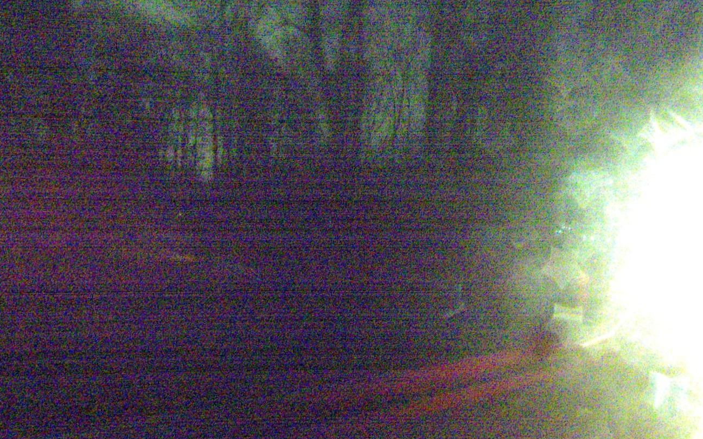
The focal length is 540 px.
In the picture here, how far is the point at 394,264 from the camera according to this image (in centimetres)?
847

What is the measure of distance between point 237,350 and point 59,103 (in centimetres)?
893

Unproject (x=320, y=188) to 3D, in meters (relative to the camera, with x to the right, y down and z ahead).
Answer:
(-1.46, -1.41, 25.77)

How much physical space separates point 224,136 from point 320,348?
22.8m

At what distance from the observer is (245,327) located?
61.4ft

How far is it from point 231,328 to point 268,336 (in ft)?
5.80

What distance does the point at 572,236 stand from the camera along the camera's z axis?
11874 mm

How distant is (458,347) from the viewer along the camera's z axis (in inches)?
640

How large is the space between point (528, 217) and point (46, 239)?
27.3 feet

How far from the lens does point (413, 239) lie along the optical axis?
830 centimetres

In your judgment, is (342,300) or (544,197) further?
(544,197)

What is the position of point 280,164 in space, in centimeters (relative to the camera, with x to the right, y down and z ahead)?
(-336, -249, 2604)

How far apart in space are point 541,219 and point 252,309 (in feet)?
54.3

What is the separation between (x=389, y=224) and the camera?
8373 mm

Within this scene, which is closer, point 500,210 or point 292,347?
point 500,210

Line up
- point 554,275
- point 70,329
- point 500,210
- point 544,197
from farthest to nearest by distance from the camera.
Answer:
1. point 544,197
2. point 554,275
3. point 500,210
4. point 70,329

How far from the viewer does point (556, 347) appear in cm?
1118

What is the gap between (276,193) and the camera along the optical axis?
25.4 m

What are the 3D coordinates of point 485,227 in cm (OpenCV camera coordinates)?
(256, 15, 1014)

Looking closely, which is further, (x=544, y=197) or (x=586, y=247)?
(x=544, y=197)

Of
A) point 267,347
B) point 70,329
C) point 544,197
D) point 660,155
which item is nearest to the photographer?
point 70,329

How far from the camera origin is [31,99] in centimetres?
811

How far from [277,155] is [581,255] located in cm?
2144
